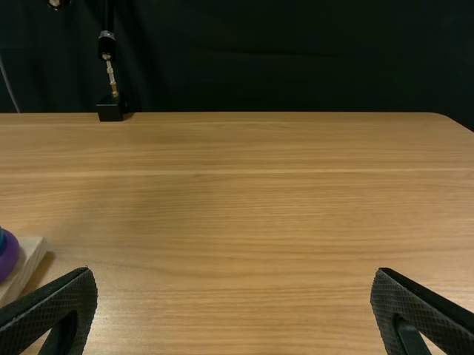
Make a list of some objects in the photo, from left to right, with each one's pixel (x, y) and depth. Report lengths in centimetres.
- wooden ring stacker toy: [19, 258]; 25.9 cm
- black metal mount: [113, 106]; 55.3 cm
- black curtain: [402, 55]; 64.5 cm

